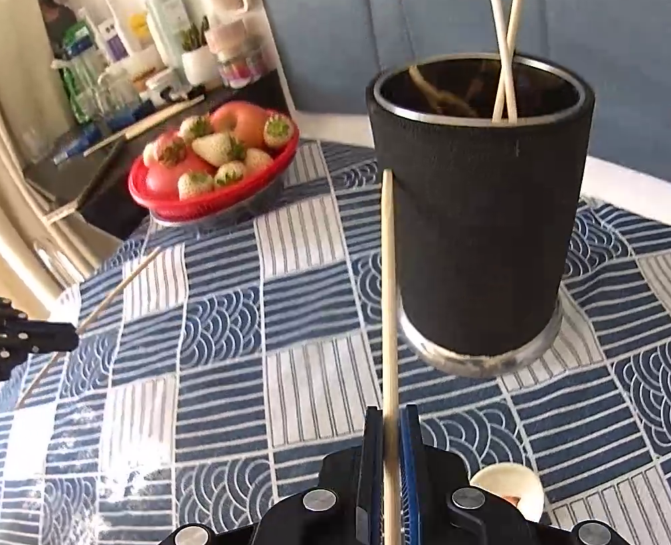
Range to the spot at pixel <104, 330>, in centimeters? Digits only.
35.9

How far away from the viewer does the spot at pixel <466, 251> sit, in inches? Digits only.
7.2

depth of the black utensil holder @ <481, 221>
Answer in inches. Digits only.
6.6

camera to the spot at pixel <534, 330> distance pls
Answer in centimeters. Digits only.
22.7

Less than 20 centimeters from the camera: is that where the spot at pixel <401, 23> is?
nope

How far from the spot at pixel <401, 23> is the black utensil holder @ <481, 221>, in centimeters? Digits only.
35.0

